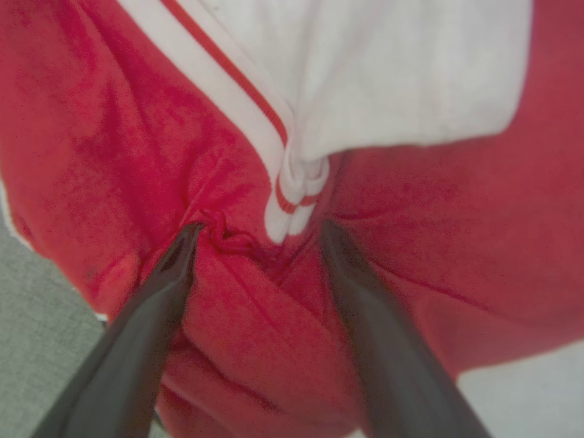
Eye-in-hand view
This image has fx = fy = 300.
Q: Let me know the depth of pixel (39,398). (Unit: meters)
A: The camera is 0.119 m from pixel (39,398).
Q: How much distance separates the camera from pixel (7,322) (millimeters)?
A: Depth: 116 mm.
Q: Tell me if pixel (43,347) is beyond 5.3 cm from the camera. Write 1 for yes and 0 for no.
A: 1
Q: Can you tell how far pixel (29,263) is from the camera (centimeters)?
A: Looks like 11.0 cm.
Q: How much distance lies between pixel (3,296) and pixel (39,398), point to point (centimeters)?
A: 4.7 cm
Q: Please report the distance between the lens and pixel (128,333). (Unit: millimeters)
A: Looks like 62 mm.
